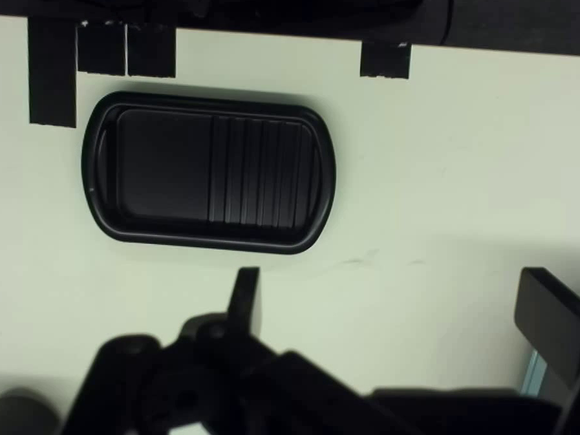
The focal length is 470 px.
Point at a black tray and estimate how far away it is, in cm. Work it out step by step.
Pixel: (209, 170)
Edge pixels: (82, 163), (334, 183)
Size in the image = √((334 − 82)² + (183 − 163)²) = 253 px
Actual size ≈ 25.5 cm
Distance from the camera = focal length × actual size / size in the image = 470 × 25.5 / 253 = 47.4 cm
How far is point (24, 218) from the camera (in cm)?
52.5
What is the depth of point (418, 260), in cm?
52.5
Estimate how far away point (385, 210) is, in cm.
51.4
